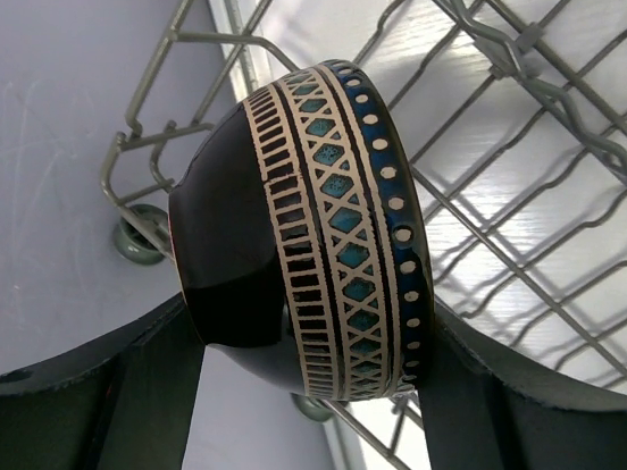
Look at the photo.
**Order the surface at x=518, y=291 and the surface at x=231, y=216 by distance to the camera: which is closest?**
surface at x=231, y=216

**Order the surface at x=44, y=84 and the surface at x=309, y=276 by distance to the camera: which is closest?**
surface at x=309, y=276

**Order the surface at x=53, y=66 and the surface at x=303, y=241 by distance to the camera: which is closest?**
surface at x=303, y=241

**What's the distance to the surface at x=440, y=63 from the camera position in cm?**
22.5

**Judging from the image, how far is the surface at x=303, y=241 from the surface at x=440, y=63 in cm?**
16.6

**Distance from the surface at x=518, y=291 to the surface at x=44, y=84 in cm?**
26.5

